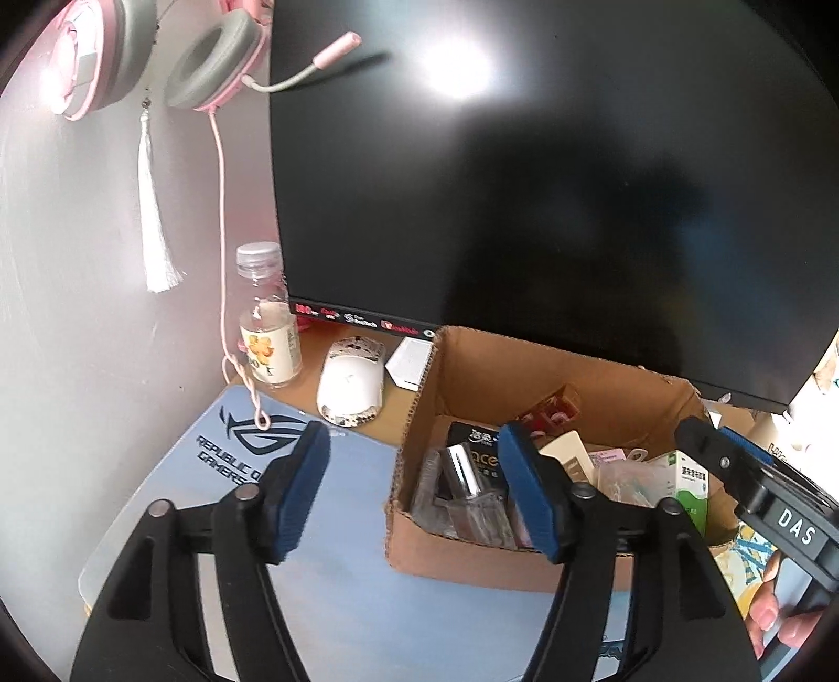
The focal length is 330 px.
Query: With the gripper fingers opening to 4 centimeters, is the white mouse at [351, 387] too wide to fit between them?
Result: Yes.
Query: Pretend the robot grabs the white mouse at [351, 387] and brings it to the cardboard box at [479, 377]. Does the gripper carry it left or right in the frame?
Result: right
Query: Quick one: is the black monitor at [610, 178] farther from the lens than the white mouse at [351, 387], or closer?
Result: closer
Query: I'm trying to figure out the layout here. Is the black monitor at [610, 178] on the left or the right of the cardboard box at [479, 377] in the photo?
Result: right
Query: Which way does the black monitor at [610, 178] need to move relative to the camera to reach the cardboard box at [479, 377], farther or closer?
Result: farther
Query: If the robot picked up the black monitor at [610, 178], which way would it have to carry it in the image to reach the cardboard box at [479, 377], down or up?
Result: down
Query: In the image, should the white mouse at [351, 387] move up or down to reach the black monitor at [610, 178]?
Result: up
